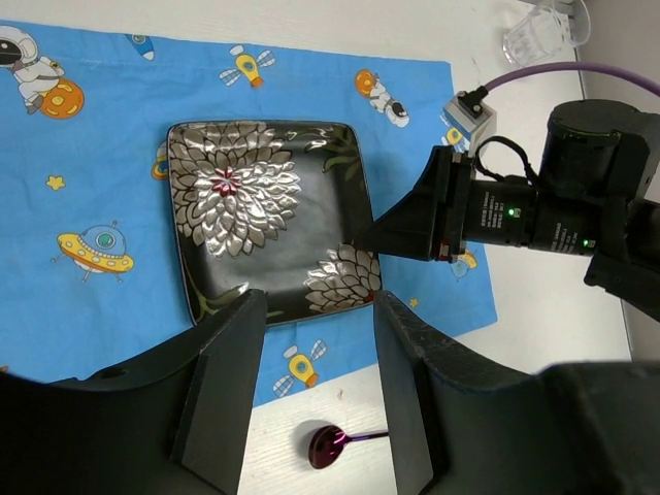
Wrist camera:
From the middle of the image, which direction, right or left, should a sideways sweep go so that it reaches the border having never met the blue cloth at (86, 170)?
Answer:
right
Would turning the camera left swing it toward or away from the blue cloth at (86, 170)?
Answer:
toward
